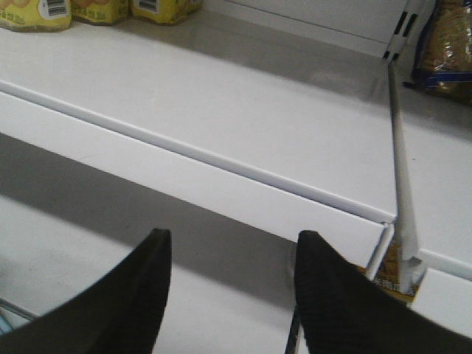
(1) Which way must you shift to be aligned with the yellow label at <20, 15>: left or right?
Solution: left
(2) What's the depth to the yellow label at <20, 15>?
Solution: around 0.321 m
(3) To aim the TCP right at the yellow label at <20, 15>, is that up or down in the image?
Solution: up
